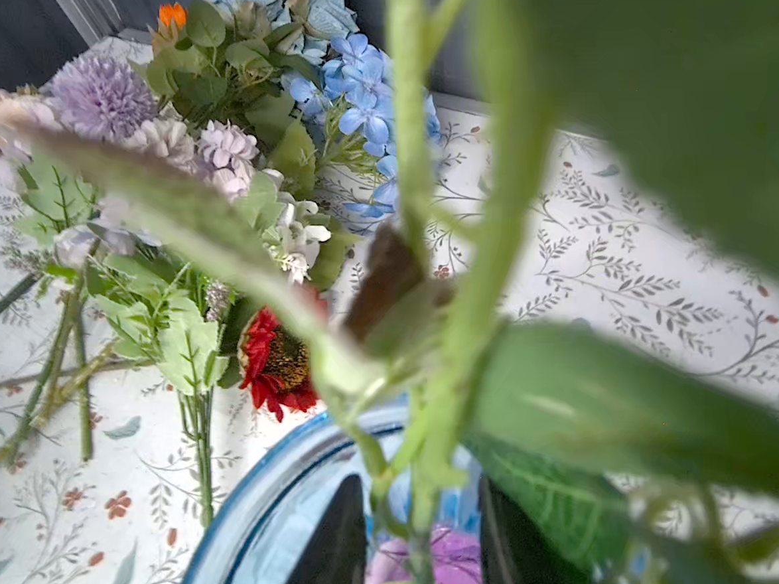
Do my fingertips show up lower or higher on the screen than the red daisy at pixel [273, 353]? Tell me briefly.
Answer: The fingertips are lower in the photo.
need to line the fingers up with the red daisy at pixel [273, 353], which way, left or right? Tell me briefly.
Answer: The answer is left.
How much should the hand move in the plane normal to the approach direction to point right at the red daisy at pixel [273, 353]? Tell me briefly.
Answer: Move the gripper 0.101 meters left and 0.112 meters down.
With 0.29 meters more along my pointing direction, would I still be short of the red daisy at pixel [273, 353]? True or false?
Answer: False
